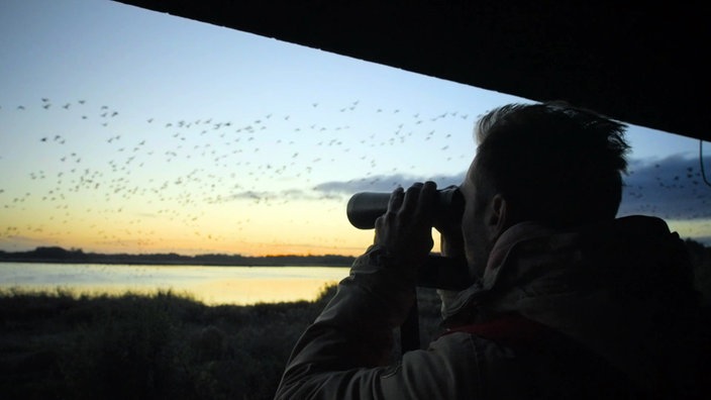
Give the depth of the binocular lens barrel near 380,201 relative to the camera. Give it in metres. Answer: 0.747 metres
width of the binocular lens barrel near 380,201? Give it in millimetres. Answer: 47 millimetres
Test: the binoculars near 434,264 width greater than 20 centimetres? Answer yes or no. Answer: no
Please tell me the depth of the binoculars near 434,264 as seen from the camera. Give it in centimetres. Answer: 67.1 centimetres
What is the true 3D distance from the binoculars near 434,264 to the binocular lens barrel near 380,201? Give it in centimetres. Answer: 11.9 centimetres
